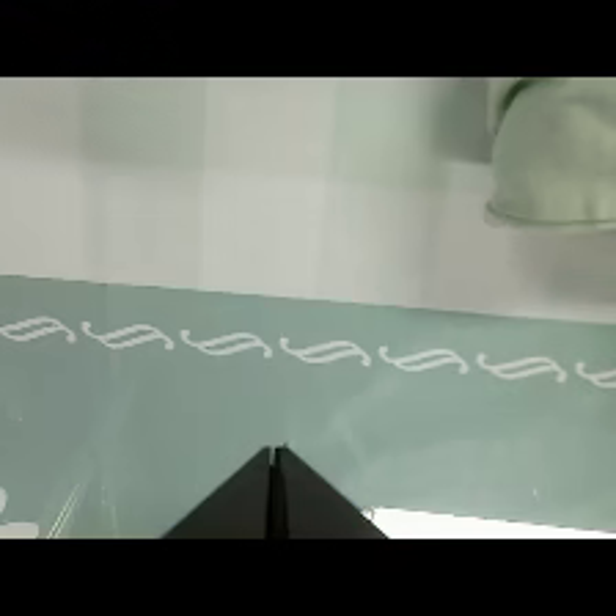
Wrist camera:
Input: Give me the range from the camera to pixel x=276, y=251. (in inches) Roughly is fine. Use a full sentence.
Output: From where the picture was taken, pixel x=276, y=251 is about 9 in away.
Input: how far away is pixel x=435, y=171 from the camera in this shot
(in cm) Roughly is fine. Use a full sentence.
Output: The depth of pixel x=435, y=171 is 22 cm.
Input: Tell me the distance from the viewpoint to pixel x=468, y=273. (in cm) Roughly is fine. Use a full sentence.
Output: Relative to the camera, pixel x=468, y=273 sits at a depth of 23 cm.
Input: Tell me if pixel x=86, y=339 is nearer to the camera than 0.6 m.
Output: Yes.
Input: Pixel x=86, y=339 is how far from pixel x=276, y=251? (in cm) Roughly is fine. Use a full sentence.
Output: The estimated distance from pixel x=86, y=339 to pixel x=276, y=251 is 8 cm.
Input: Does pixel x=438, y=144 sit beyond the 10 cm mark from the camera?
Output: Yes.
